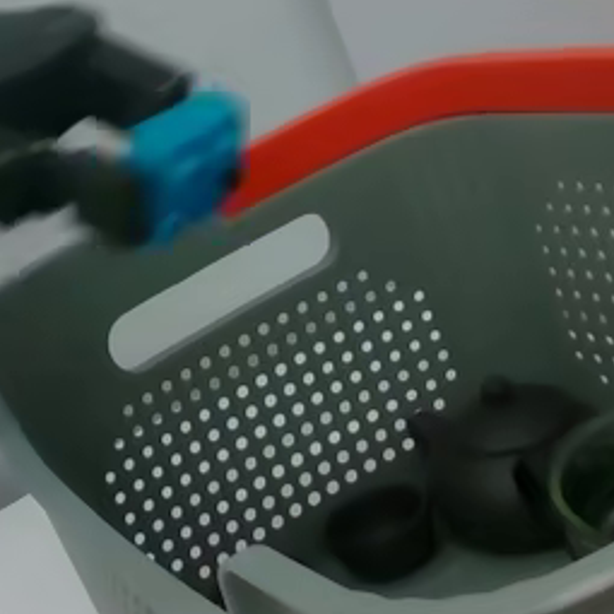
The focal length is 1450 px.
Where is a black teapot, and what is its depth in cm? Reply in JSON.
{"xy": [489, 451], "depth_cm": 58.9}
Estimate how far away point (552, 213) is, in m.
0.586
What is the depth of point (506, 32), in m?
0.703
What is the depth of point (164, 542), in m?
0.615
